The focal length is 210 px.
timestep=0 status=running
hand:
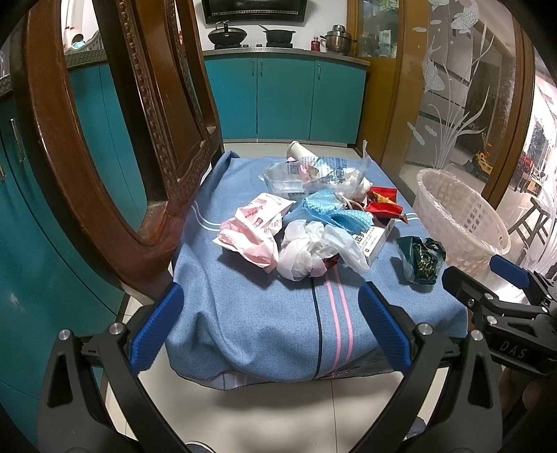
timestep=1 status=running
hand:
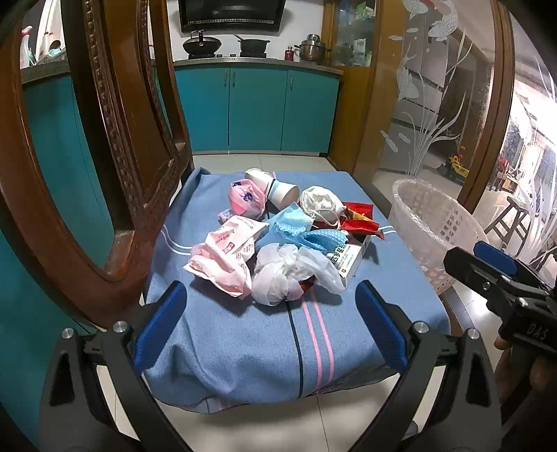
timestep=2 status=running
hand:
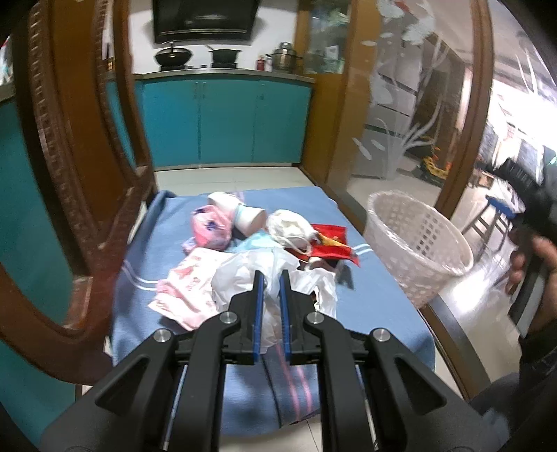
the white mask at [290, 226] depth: 11.6 inches
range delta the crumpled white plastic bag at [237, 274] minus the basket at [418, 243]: -14.4 inches
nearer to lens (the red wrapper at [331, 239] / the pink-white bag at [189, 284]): the pink-white bag
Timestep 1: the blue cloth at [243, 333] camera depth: 8.3 inches
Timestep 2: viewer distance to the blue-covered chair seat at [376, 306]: 10.3 inches
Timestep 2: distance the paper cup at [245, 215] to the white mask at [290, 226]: 3.2 inches
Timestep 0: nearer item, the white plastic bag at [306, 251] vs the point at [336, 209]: the white plastic bag at [306, 251]
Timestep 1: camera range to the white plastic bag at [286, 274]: 8.6 inches
